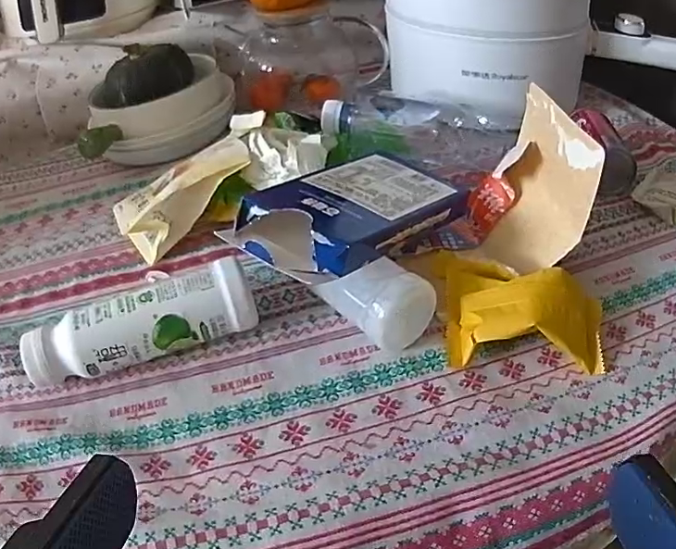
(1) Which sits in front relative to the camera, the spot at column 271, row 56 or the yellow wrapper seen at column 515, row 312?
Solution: That's the yellow wrapper seen at column 515, row 312.
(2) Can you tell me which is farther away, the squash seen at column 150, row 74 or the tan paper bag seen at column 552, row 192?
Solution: The squash sits farther back.
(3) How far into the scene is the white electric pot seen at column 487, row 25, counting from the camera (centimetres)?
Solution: 47.5 centimetres.
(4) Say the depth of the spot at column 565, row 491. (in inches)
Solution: The depth is 11.0 inches.
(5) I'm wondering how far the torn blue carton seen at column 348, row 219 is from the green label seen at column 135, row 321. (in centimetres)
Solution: I get 14.8 centimetres.
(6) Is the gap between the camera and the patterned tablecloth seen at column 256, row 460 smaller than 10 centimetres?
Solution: no
